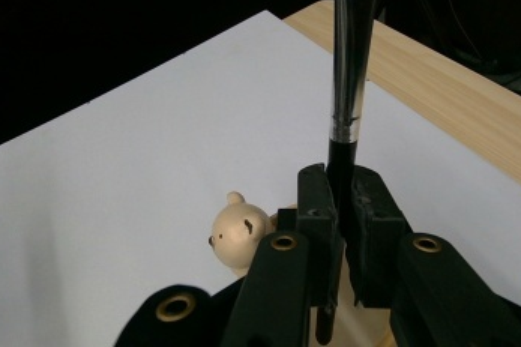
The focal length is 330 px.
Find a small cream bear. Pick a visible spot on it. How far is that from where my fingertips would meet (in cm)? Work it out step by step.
Where the fingertips would meet: at (328, 185), depth ≈ 11.2 cm
Small cream bear: at (242, 224), depth ≈ 12.7 cm
Ahead = object depth - fingertip depth = 12.7 - 11.2 = 1.5 cm
Right of the fingertips ≈ -3.2 cm
Down from the fingertips ≈ 1.6 cm
Total distance = √(ahead² + right² + down²) = √(1.5² + (-3.2)² + 1.6²) = 3.9 cm
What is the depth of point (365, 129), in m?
0.28
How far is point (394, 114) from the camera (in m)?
0.29
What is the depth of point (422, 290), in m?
0.06
